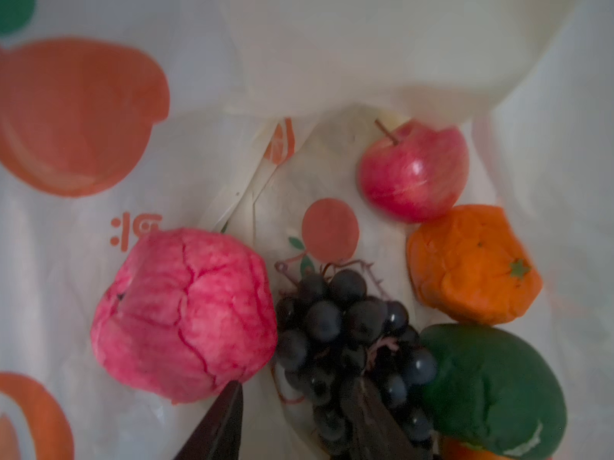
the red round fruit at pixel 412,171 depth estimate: 16.5 cm
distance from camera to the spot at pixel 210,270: 9.5 cm
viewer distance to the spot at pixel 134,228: 14.0 cm
